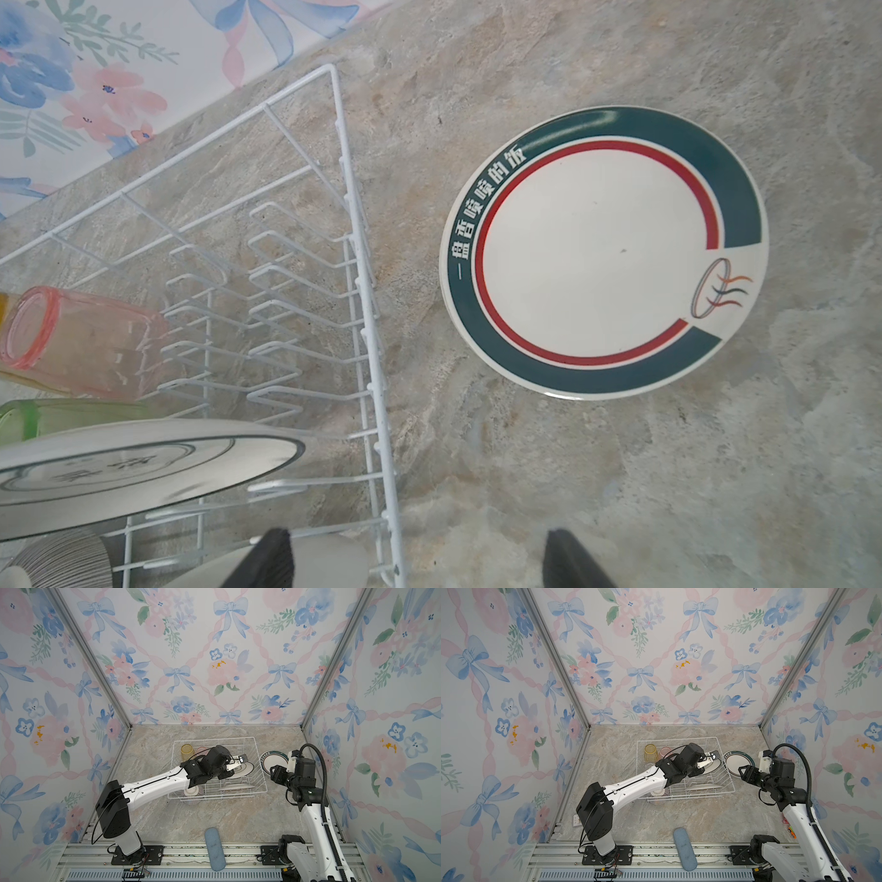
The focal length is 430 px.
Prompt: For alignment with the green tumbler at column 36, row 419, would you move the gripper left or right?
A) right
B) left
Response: B) left

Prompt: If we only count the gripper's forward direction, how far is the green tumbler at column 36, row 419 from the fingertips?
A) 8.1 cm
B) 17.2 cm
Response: B) 17.2 cm

